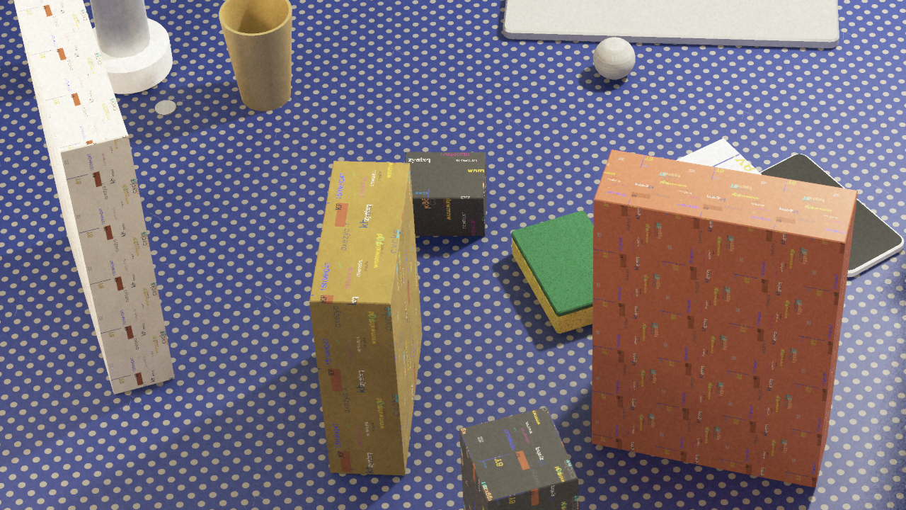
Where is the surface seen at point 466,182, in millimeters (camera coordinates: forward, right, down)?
(2035, 13, -66)

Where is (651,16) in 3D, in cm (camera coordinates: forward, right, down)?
(224.8, 19.9, -23.9)

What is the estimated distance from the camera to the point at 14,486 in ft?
6.13

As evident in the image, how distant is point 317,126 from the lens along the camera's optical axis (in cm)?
217.0

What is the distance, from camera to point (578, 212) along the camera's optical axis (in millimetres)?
2031

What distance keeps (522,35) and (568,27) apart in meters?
0.05

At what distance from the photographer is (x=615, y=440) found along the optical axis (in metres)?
1.86

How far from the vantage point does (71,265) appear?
2049 mm

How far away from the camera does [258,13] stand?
7.119 ft

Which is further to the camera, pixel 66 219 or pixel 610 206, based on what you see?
pixel 66 219

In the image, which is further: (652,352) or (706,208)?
(652,352)

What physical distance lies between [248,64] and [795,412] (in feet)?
2.18

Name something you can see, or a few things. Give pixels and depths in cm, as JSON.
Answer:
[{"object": "ball", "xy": [614, 58], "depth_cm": 217.1}, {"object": "box", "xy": [449, 193], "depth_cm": 202.6}]

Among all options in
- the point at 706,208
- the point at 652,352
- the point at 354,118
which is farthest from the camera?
the point at 354,118

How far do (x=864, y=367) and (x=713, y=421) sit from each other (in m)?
0.19

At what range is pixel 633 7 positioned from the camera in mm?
2259

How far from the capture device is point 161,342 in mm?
1910

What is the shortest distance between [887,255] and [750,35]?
1.041 ft
